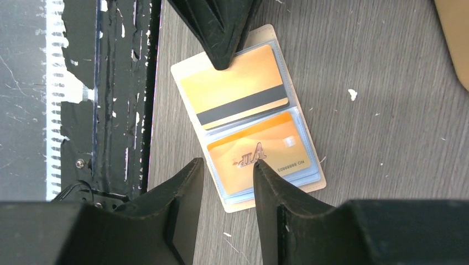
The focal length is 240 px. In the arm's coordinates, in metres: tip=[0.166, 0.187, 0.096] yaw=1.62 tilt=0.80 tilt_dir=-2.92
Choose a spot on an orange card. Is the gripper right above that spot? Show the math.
Orange card: at (267, 142)
Going straight down, the gripper lands at: (242, 147)
Gap right in the picture ~ 0.023 m
Gap up in the picture ~ 0.005 m
Picture right, in the arm's axes = (cos(yaw), sin(yaw)) = (cos(1.62), sin(1.62)) = (-0.049, 0.999)
Picture up, in the arm's axes = (-sin(yaw), cos(yaw)) = (-0.999, -0.049)
Move = gap right * picture right + gap up * picture up = 0.023 * (-0.049, 0.999) + 0.005 * (-0.999, -0.049) = (-0.006, 0.023) m
Target = tip + move = (0.166, 0.187) + (-0.006, 0.023) = (0.160, 0.210) m
Length of the move = sqrt((-0.006)**2 + 0.023**2) = 0.024 m
Lined up (within 0.02 m)? 0.024 >= 0.02, so no
